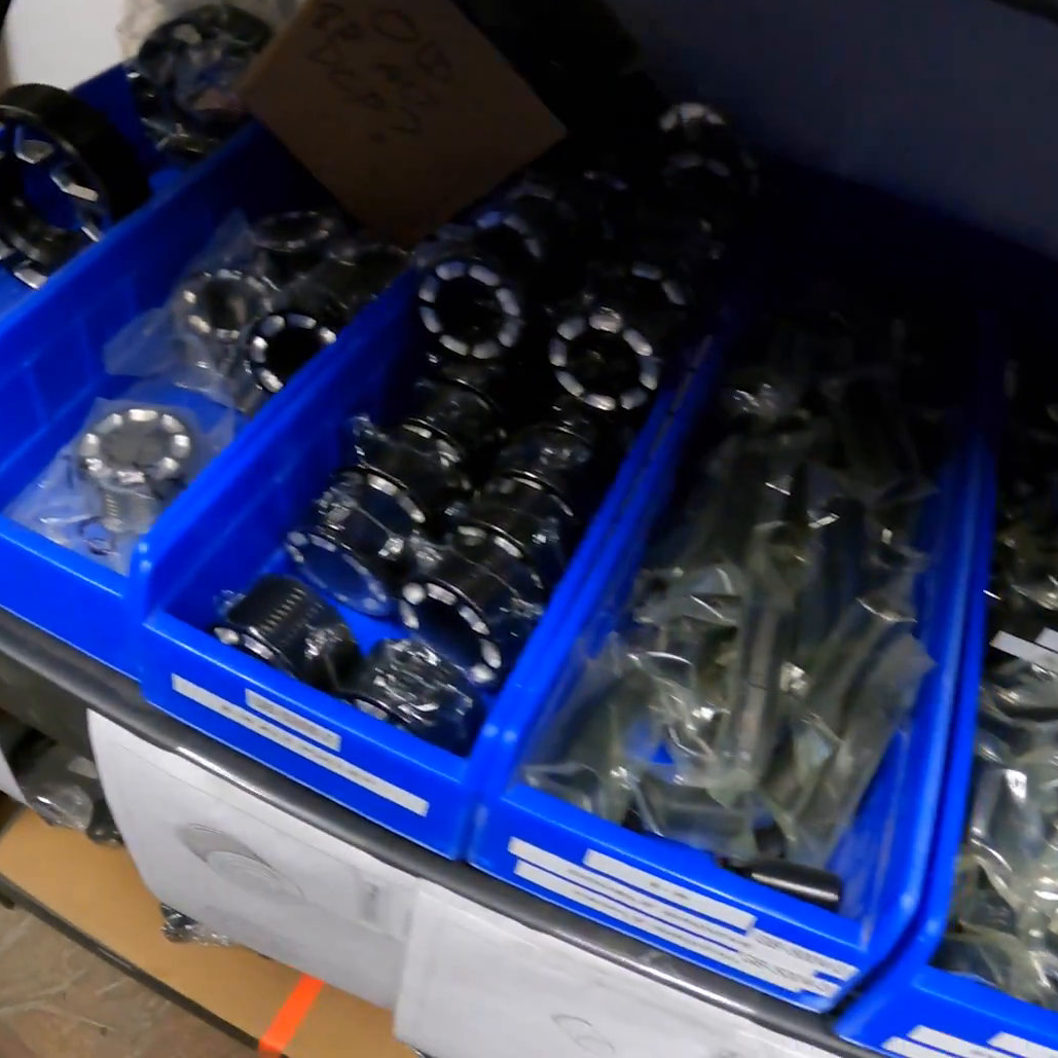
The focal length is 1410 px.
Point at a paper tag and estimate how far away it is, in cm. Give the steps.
Pixel: (677, 918)
Edges: (507, 847), (846, 978)
Size in pixels = sqrt((846 - 507)**2 + (978 - 847)**2) = 363 px
True size ~ 14.5 cm
Distance = focal length * true size / size in pixels = 1410 * 14.5 / 363 = 56.3 cm
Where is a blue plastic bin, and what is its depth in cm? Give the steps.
Pixel: (683, 871)
Edges: (635, 936), (996, 385)
Size in pixels = sqrt((996 - 635)**2 + (936 - 385)**2) = 659 px
True size ~ 26.7 cm
Distance = focal length * true size / size in pixels = 1410 * 26.7 / 659 = 57.1 cm
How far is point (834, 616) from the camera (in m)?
0.709
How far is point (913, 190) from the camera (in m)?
0.924
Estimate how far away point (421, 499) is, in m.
0.698
